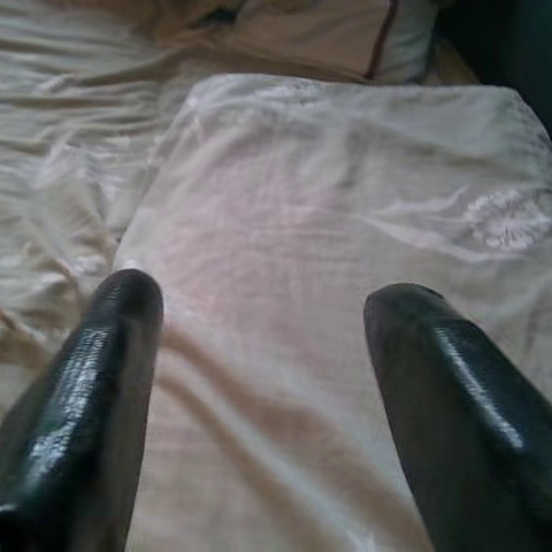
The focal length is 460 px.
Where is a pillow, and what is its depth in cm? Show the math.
Pixel: (367, 39)
Edge pixels: (228, 40), (430, 40)
Span in pixels = 430 - 228 = 202 px
Real span ≈ 30.2 cm
Depth = focal length · real span / span in pixels = 460 · 30.2 / 202 = 68.8 cm
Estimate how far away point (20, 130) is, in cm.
50.6
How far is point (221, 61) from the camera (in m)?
0.642
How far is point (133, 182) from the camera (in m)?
0.475
